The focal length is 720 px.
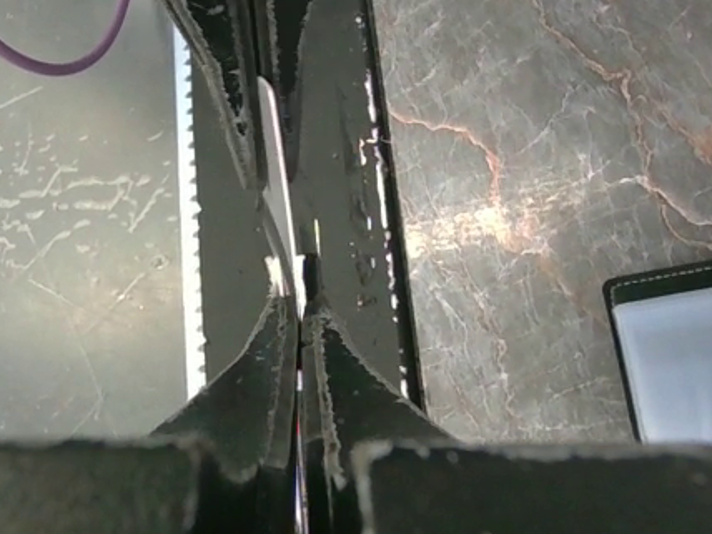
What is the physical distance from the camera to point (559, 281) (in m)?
0.317

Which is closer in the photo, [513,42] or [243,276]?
[513,42]

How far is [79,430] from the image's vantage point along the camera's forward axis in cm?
42.3

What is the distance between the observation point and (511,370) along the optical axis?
0.320 meters

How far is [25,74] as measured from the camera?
1.641 feet

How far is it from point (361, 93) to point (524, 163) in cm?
9.6

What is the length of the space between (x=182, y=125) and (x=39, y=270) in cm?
14.1

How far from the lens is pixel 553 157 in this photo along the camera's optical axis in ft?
1.070

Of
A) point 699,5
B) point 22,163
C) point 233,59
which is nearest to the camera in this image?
point 233,59

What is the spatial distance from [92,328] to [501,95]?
0.274 m

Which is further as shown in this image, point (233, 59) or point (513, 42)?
point (513, 42)

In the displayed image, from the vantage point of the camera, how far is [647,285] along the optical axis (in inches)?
11.58

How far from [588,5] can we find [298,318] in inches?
10.38

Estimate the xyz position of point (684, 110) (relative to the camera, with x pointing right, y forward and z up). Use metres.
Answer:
(0.136, 0.304, 0.065)

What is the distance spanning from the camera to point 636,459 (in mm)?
35

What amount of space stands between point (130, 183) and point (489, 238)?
22.8 cm

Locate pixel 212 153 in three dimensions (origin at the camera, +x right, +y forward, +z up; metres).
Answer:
(-0.084, 0.410, 0.066)

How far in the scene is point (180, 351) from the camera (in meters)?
0.398

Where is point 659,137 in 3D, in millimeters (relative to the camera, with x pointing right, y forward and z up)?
(127, 307, 55)

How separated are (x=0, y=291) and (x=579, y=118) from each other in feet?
1.256

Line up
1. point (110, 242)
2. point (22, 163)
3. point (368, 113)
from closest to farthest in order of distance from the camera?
point (368, 113) < point (110, 242) < point (22, 163)

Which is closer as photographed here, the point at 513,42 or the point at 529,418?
the point at 529,418

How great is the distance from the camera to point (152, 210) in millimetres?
424
